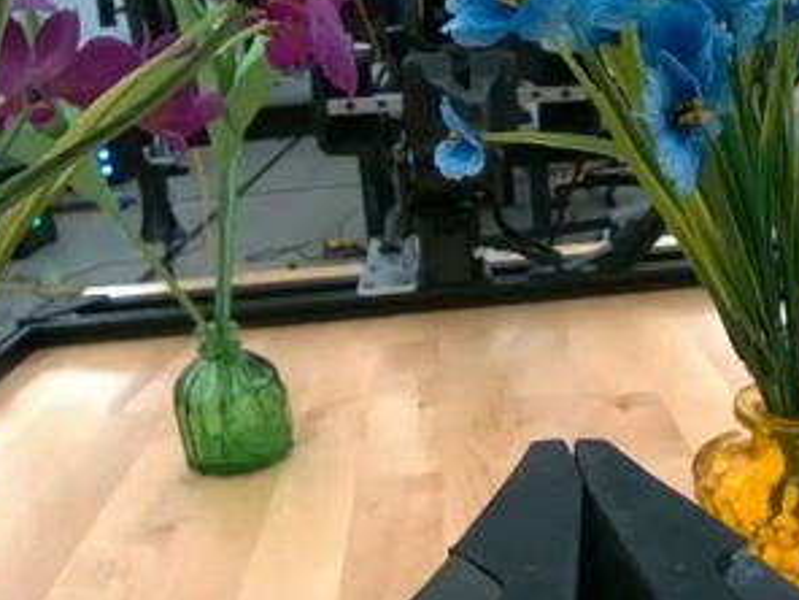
[request] If this photo were flipped top to bottom, would the yellow vase at (794, 482) appear to the right or left of the green vase at (230, 393)?
[reply] Right.
[request] Which would a vertical shutter slit moving right-to-left across the frame expose last, the green vase at (230, 393) or the yellow vase at (794, 482)?
[reply] The green vase.
[request] Suppose the yellow vase at (794, 482) and the green vase at (230, 393) traded spots. Would the yellow vase at (794, 482) then be farther from the camera than the green vase at (230, 393)?
[reply] Yes.
